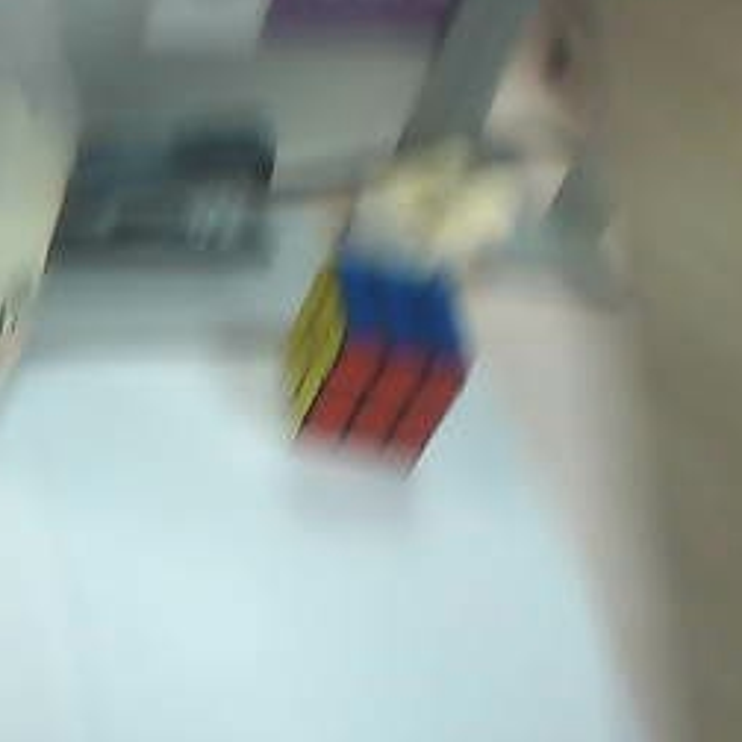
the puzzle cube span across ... 7.3 cm.
